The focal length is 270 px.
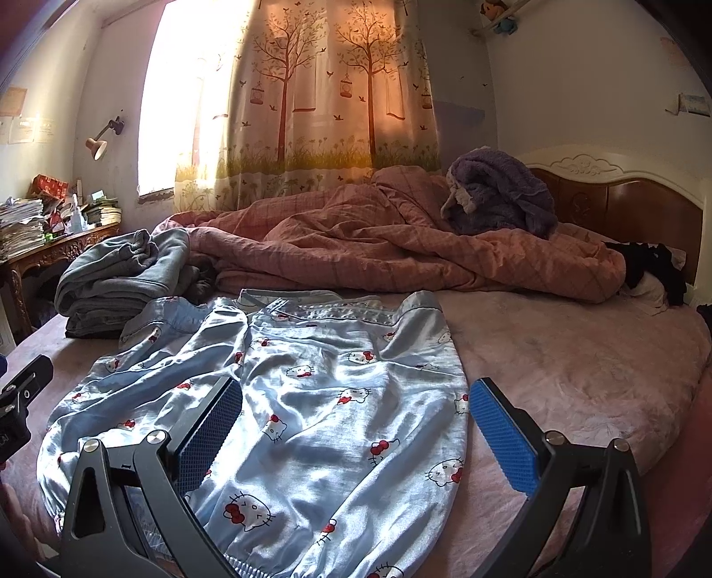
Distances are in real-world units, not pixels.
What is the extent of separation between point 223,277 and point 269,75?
131.7 centimetres

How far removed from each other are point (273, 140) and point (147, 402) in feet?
4.70

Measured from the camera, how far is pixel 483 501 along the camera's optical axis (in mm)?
143

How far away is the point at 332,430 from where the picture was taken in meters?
0.20

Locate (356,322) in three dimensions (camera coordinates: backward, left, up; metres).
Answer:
(-0.413, -0.001, -0.034)

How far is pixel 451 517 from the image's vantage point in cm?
13.6

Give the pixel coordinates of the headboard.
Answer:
(622, 187)

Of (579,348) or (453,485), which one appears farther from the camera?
(579,348)

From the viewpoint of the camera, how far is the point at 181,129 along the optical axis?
1.03m

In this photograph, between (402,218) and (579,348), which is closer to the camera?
(579,348)

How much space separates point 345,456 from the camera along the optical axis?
0.592ft

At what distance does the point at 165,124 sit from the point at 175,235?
4.100 ft

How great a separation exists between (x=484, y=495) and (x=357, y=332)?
0.878ft

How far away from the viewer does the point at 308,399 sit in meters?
0.25

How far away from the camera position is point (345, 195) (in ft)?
3.19

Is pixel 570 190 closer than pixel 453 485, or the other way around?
pixel 453 485

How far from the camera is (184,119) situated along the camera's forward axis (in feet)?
3.33

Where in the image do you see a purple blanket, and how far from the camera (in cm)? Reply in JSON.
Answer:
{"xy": [503, 196], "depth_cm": 70.0}

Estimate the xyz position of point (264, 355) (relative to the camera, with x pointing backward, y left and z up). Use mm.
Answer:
(-319, 113, -69)
